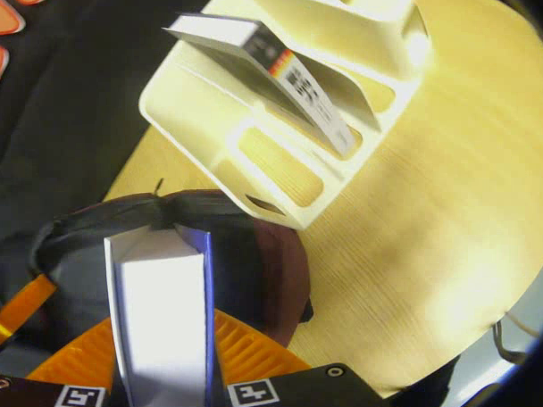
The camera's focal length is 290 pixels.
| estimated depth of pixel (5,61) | 24.9 cm |
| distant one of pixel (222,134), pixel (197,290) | pixel (222,134) |
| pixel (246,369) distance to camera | 8.7 cm |
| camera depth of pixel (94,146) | 52.9 cm |
